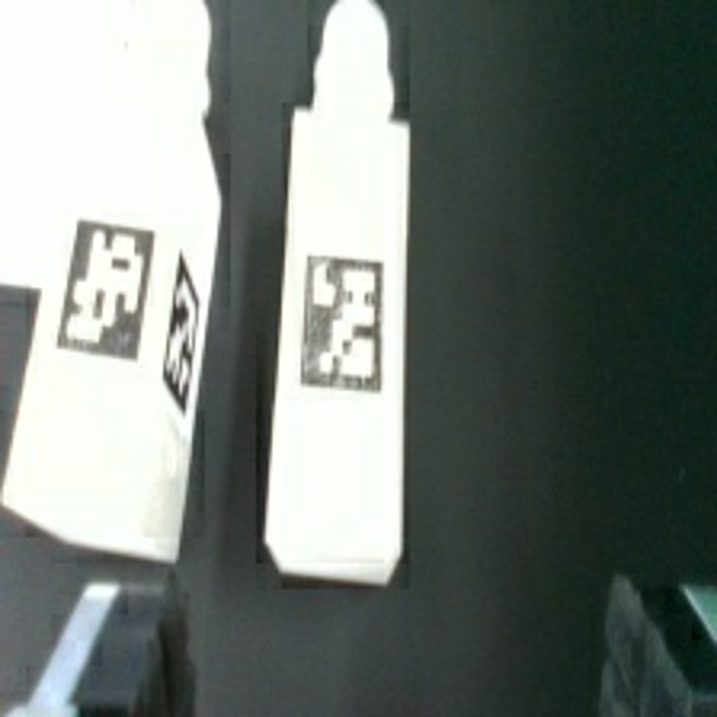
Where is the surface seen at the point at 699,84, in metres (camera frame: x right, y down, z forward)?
(0.116, -0.052, 0.175)

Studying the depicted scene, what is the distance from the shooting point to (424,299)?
15.4 cm

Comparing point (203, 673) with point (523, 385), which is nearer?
point (203, 673)

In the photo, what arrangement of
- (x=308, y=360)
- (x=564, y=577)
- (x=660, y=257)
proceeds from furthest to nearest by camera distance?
(x=660, y=257) > (x=564, y=577) > (x=308, y=360)

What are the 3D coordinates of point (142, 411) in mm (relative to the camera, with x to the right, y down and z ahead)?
(-49, 7, 113)

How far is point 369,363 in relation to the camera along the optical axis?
0.385ft

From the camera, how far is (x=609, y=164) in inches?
6.58

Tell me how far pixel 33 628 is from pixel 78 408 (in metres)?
0.04

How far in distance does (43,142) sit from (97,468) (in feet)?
0.26

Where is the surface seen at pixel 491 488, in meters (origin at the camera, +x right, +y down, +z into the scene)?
(0.036, 0.022, 0.143)

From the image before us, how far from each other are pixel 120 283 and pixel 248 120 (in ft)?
0.19

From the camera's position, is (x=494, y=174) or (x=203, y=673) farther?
(x=494, y=174)

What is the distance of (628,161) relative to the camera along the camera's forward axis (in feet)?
0.55

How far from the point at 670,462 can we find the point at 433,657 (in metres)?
0.08

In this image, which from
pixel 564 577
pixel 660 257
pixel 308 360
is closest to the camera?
pixel 308 360

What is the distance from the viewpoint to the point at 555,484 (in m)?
0.14

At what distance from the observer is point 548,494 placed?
0.14m

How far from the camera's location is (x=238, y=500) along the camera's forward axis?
13.9cm

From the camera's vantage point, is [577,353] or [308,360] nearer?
[308,360]

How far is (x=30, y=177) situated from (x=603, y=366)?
0.576ft

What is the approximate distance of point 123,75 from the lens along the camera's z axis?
0.13m

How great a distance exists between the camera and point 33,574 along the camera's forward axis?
13.2cm

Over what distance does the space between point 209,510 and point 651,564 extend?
122mm
